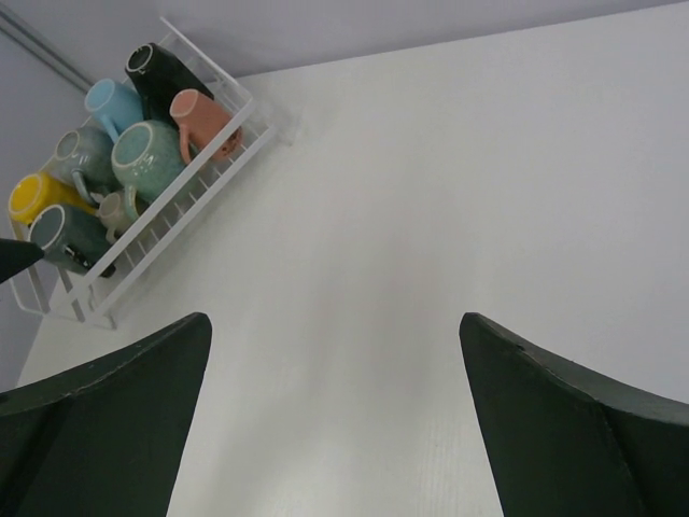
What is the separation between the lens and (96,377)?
8.7cm

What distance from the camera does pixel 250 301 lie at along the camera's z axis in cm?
56.4

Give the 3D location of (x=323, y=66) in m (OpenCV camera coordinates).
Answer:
(-0.033, -0.310, 0.665)

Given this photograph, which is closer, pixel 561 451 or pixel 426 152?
pixel 561 451

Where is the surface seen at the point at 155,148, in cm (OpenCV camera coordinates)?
(-24.9, -15.0, 55.4)

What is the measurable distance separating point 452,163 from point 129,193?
1.398 ft

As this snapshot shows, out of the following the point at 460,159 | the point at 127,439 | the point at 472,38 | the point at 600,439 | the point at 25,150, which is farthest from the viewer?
the point at 25,150

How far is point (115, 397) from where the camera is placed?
0.284 feet

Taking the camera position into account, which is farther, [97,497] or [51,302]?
[51,302]

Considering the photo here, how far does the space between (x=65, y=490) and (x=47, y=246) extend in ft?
1.97

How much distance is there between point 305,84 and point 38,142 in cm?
50.5

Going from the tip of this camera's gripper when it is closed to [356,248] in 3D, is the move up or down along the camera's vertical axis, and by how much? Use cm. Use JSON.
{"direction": "up", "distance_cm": 3.7}

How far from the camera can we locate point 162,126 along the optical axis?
573mm

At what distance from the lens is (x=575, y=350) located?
39.9 cm

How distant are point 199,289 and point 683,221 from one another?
1.894 ft

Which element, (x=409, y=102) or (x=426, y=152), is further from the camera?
(x=409, y=102)

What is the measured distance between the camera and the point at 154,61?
1.885ft

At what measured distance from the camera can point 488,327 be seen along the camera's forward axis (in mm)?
124

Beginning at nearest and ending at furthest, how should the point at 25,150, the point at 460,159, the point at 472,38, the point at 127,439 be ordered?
the point at 127,439 < the point at 460,159 < the point at 472,38 < the point at 25,150

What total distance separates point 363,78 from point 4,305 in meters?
0.70

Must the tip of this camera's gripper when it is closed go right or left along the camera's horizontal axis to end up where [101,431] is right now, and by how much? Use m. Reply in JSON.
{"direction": "left", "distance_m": 0.044}

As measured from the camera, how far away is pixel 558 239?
17.33 inches

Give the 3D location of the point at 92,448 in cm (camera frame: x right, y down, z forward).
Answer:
(-4.7, 3.5, 7.8)

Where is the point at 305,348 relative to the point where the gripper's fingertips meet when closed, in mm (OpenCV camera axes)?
(-44, 84, 360)

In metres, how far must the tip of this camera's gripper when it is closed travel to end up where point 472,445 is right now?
0.33

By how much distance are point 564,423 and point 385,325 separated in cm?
40.1

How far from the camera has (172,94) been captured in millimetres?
606
